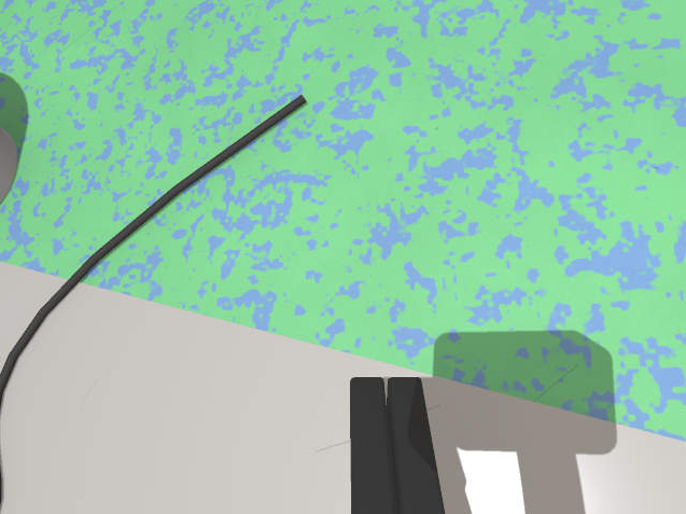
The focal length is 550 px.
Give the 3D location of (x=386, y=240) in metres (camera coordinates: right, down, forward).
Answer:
(0.015, -0.006, 0.188)

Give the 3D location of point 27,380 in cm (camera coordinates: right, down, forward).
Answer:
(-12.0, 4.7, 20.8)

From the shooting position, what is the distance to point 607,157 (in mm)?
176

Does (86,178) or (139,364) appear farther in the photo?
(86,178)

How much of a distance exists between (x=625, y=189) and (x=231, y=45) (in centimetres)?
16.7

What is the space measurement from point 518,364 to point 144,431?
127 millimetres

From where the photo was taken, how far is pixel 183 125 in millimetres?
229

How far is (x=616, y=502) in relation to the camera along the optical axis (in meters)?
0.145

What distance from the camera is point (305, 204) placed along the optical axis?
201 millimetres

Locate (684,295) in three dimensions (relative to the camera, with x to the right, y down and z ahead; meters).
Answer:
(0.099, 0.011, 0.158)

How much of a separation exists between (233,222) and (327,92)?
0.063 metres

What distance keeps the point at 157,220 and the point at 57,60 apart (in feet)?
0.369

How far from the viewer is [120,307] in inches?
8.17

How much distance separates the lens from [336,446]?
170 mm

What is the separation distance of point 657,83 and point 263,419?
170 millimetres

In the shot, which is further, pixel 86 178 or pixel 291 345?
pixel 86 178

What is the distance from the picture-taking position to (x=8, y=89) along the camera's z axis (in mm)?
266

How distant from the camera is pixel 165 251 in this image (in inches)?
8.31

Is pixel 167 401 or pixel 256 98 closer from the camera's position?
pixel 167 401

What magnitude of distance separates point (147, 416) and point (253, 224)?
0.077 meters

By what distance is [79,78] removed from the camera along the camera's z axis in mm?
255
